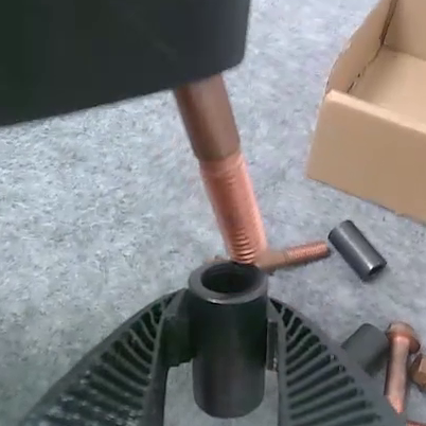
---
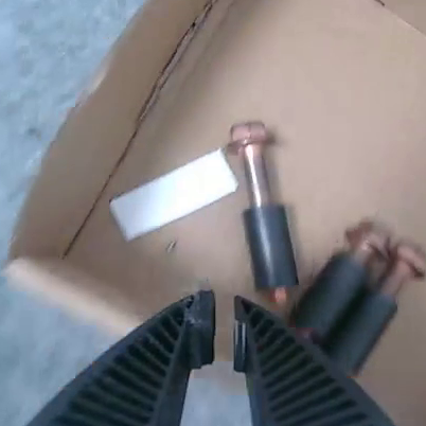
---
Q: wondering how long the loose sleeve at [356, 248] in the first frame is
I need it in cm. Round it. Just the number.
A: 4
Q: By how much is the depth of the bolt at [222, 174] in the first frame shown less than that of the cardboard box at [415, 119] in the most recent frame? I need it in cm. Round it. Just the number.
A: 11
